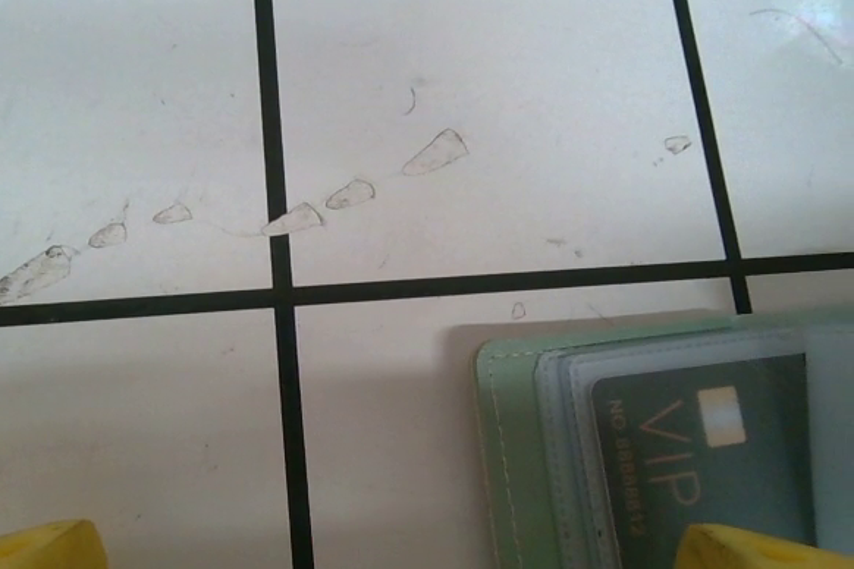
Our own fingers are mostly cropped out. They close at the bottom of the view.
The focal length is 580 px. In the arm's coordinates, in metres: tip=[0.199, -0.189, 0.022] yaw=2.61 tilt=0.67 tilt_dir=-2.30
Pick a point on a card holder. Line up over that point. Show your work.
Card holder: pixel (509, 499)
Going straight down, the gripper lands at: (376, 537)
Gap right in the picture: about 0.026 m
Gap up in the picture: about 0.007 m
Picture right, in the arm's axes = (cos(yaw), sin(yaw)) = (cos(2.61), sin(2.61)) = (-0.862, 0.507)
Picture up, in the arm's axes = (-sin(yaw), cos(yaw)) = (-0.507, -0.862)
Move = gap right * picture right + gap up * picture up = 0.026 * (-0.862, 0.507) + 0.007 * (-0.507, -0.862) = (-0.026, 0.007) m
Target = tip + move = (0.199, -0.189) + (-0.026, 0.007) = (0.173, -0.182) m
Length of the move = sqrt((-0.026)^2 + 0.007^2) = 0.027 m
Lined up before the move (within 0.02 m)? 0.027 >= 0.02, so no
